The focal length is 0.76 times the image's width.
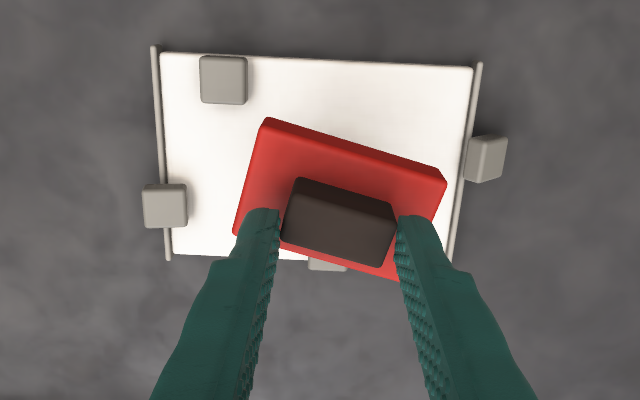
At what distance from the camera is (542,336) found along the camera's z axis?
0.28m

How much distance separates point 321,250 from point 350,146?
41mm

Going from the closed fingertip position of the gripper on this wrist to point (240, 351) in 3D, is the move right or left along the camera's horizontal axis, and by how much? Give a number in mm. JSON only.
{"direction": "left", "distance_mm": 22}

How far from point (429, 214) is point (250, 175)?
6.6cm

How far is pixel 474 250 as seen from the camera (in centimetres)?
25.8

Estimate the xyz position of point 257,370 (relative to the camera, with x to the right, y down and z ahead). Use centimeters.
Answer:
(-3.7, 10.0, 28.8)

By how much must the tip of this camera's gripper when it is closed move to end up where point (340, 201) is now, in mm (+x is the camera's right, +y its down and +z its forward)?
(1, -11, -7)

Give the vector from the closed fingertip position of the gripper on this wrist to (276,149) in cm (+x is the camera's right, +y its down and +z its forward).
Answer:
(-2.1, -2.9, 0.3)

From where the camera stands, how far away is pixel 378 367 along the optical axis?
286mm

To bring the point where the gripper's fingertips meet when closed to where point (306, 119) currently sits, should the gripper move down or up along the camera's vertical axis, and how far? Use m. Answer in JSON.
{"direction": "up", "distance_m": 0.049}

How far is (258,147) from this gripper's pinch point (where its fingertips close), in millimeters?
40

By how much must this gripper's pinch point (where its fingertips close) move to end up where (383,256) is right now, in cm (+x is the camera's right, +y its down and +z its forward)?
(1.5, 0.7, -0.5)

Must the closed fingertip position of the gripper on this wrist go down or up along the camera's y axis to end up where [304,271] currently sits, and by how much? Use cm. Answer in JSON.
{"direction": "down", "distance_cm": 2.7}

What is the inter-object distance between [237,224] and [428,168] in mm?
74

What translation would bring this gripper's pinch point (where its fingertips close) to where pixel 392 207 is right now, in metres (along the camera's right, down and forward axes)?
(0.020, -0.009, 0.010)

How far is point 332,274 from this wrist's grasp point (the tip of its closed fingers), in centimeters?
10.0

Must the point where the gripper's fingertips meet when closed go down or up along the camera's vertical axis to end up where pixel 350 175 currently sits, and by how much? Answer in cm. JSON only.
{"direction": "up", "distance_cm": 2.0}

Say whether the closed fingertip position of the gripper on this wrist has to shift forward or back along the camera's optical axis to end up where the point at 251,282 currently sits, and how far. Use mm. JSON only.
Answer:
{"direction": "back", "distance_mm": 48}

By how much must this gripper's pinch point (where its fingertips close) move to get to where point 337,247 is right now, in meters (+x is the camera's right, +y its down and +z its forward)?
(0.000, 0.004, -0.006)

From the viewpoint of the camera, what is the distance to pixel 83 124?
237 millimetres
